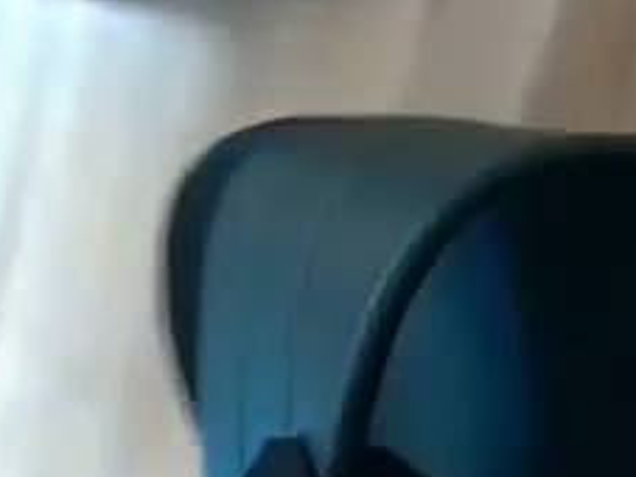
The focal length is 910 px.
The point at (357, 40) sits 31 cm from the camera.
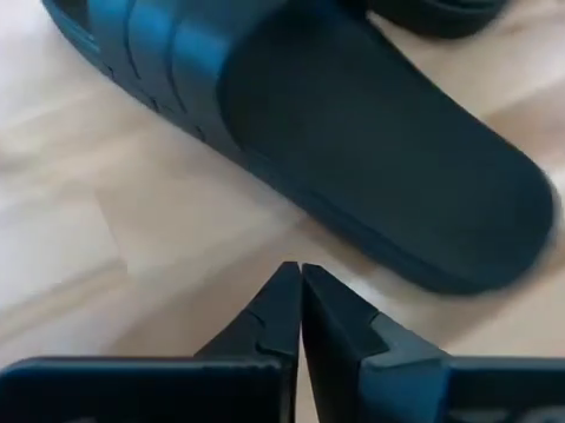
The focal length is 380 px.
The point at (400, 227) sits 17 cm from the camera.
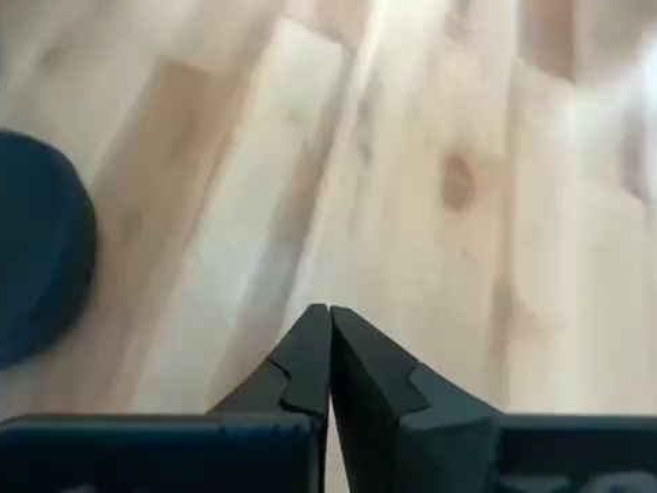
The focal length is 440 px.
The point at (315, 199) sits 19 cm from the camera.
